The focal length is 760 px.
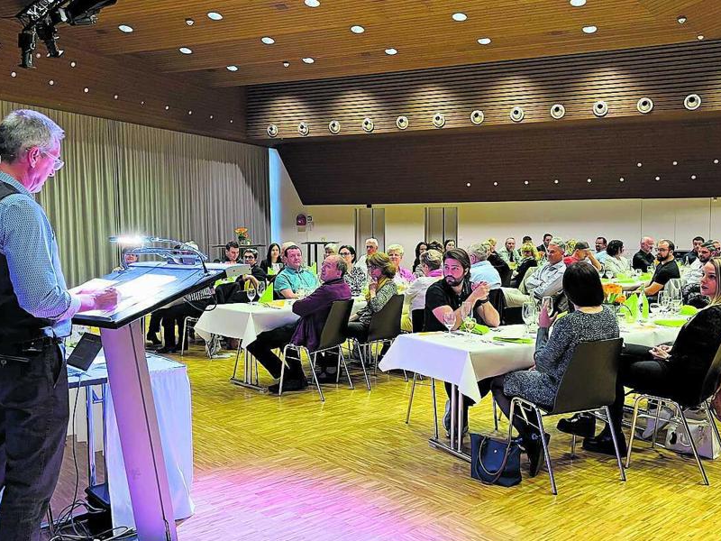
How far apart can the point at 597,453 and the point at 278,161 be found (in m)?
14.6

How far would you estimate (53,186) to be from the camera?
13.2 m

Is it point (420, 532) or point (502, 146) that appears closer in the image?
point (420, 532)

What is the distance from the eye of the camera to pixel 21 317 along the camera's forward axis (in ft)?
7.98

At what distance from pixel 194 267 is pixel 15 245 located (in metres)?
0.65

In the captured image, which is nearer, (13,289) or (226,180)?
(13,289)

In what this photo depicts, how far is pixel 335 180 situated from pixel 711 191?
26.6 ft

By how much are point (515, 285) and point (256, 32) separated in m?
5.44

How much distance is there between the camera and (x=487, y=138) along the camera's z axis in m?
15.1

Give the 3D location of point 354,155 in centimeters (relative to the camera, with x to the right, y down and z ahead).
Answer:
(-12, -253, 1680)

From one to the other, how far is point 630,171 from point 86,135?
10.2m

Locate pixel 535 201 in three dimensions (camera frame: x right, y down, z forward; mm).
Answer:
(3790, -1490, 16357)

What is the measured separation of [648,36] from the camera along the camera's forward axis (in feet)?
35.2

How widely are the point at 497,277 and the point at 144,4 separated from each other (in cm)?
545

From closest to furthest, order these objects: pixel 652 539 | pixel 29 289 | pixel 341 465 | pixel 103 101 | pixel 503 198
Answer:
pixel 29 289, pixel 652 539, pixel 341 465, pixel 103 101, pixel 503 198

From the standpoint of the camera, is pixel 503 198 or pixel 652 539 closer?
pixel 652 539

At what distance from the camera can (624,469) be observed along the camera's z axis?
4.49 metres

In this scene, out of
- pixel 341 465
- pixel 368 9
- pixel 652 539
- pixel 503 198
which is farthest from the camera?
pixel 503 198

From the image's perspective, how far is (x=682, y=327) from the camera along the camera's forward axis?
432 centimetres

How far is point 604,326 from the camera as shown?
4.15 m

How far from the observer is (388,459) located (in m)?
4.83

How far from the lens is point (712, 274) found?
174 inches

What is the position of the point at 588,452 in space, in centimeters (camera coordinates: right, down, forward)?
(148, 118, 490)
